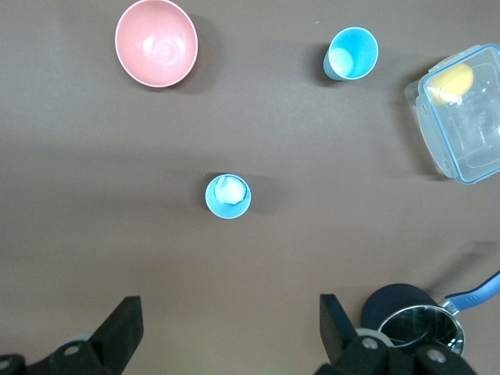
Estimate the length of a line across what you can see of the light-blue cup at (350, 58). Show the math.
Physical size: about 8.2 cm
Edges: (350, 27), (350, 80)
Size in the image = 80 - 27 = 53 px
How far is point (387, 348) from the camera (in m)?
0.102
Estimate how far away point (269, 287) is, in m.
0.632
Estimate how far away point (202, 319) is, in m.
0.649
